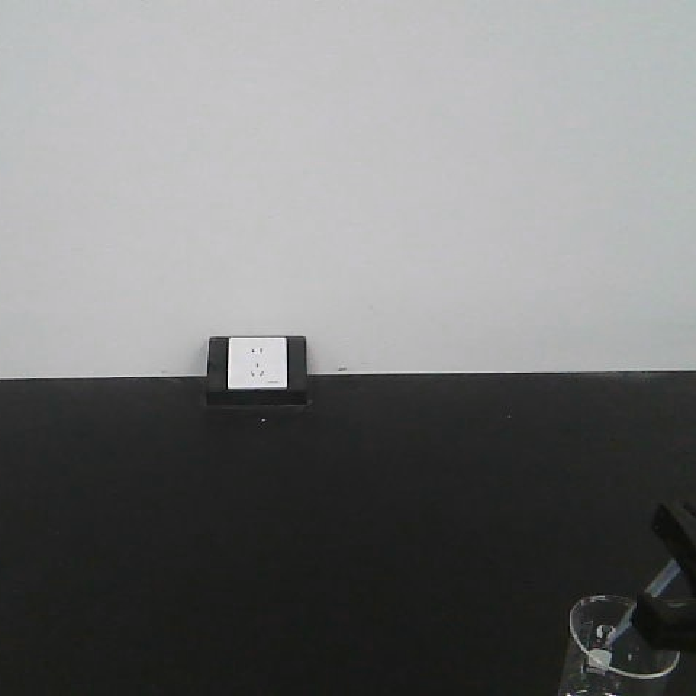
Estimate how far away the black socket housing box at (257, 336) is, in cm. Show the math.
Edge pixels: (209, 337), (305, 335)
Actual span ≈ 14.5 cm
Apparent span = √((305 − 209)² + (337 − 335)²) = 96 px
Focal length ≈ 710 px
Distance = focal length × actual span ÷ apparent span = 710 × 14.5 ÷ 96 = 107.2 cm
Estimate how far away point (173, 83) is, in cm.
93.1
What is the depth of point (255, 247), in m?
1.028
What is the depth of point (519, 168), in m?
1.001
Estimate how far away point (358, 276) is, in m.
1.048
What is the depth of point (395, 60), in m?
0.931
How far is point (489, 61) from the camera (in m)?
0.938
